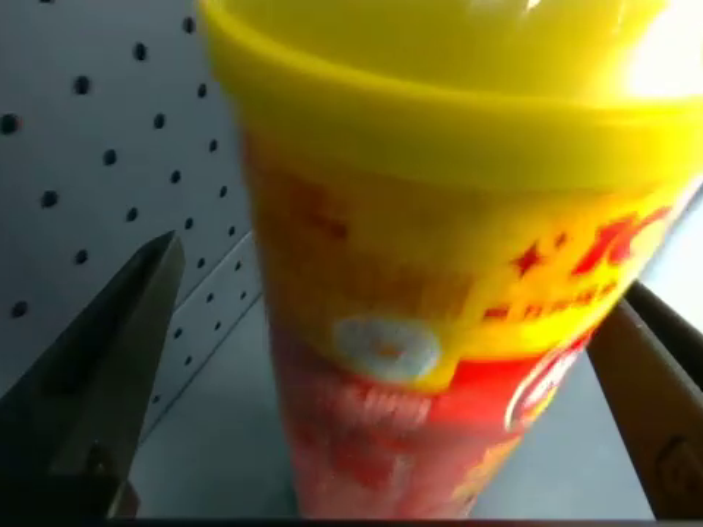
What's the z-distance of point (x=210, y=172) from the camera?

Estimated at 22.3 cm.

How far do you reckon point (x=101, y=215) is from point (x=50, y=438)?

About 12.2 cm.

How much farther from the camera is point (x=236, y=407) than point (x=50, y=438)?

Roughly 17.5 cm.

distance camera point (x=57, y=464)

Close to 6.4 cm.

How far are point (x=57, y=464) and point (x=142, y=475) from each other?

Best guess: 17.7 cm.

For the log: distance between point (x=210, y=172) and point (x=236, y=407)?

About 11.8 cm apart.

Is the camera more than 7 cm away from point (x=82, y=177)? Return a boolean.

true

Is point (x=101, y=215) farther from the camera than point (x=142, y=475), or is it the other way around?

That would be point (x=142, y=475).

